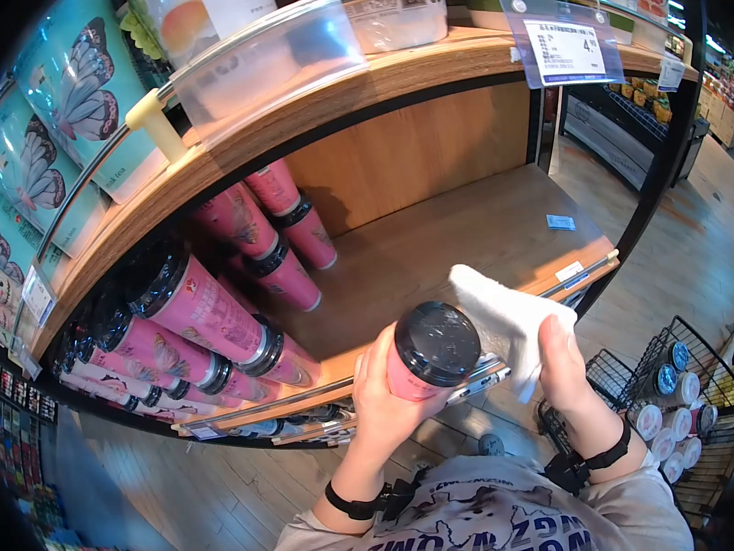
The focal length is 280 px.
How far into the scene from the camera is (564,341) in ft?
0.591

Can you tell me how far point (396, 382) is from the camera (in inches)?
10.83

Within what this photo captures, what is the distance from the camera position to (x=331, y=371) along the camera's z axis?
48.3 cm

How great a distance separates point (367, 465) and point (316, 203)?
494 millimetres

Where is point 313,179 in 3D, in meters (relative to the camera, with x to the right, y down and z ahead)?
(-0.109, -0.193, 0.540)

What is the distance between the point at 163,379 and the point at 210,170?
1.264 feet

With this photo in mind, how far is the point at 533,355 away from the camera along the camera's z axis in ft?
0.663

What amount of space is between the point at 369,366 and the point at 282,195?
12.16 inches

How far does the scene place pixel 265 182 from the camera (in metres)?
0.407

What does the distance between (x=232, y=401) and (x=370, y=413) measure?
0.379 m

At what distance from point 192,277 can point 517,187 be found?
677 mm

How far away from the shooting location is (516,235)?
0.528 m

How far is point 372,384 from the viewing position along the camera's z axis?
0.270 m

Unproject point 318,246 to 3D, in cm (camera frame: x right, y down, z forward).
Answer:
(-10.0, -5.9, 57.7)

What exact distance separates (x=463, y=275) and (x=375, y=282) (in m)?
0.347

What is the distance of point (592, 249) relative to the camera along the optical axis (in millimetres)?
449

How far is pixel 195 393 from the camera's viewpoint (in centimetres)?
39.7

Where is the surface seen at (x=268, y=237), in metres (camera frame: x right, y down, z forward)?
(-0.152, -0.058, 0.416)
